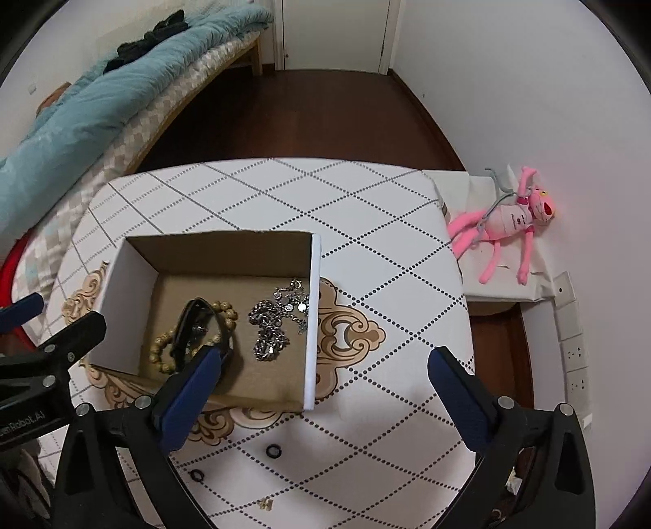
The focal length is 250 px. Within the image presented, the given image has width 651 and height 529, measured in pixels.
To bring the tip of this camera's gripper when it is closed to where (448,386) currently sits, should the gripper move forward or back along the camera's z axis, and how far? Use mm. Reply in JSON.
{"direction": "back", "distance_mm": 48}

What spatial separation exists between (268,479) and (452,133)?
1.32 meters

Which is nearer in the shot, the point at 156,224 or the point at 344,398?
the point at 344,398

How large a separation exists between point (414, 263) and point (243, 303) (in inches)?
6.88

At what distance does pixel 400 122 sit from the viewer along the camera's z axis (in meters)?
1.17

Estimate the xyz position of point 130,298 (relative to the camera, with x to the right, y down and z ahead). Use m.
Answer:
(-0.179, 0.020, 0.181)

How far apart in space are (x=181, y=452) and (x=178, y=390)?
169mm

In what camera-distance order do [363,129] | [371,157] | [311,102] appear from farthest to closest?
[311,102] > [363,129] > [371,157]

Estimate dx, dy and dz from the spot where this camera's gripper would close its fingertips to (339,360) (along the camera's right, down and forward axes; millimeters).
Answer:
(13, 35, 76)

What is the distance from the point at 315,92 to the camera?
1.30 m

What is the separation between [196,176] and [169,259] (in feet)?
0.53

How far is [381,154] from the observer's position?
101.7 cm

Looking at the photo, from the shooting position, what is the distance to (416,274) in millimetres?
245

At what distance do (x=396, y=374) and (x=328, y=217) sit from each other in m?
0.18

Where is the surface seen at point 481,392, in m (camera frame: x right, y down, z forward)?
(0.053, 0.039, 0.065)

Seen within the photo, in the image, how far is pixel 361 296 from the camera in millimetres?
232

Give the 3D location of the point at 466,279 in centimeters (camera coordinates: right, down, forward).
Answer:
(33.0, 0.7, 51.6)

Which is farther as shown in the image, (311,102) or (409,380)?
(311,102)

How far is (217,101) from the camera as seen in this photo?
124.7 centimetres

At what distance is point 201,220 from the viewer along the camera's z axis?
10.43 inches

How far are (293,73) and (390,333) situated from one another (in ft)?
6.90

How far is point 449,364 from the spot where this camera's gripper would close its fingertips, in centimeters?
6.6

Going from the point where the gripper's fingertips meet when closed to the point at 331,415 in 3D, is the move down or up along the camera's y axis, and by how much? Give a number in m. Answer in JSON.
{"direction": "down", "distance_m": 0.078}

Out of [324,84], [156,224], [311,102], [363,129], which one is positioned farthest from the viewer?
[324,84]

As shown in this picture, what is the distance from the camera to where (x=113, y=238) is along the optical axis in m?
0.25

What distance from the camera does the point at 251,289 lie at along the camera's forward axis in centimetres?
22.8

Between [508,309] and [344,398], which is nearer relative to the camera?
[344,398]
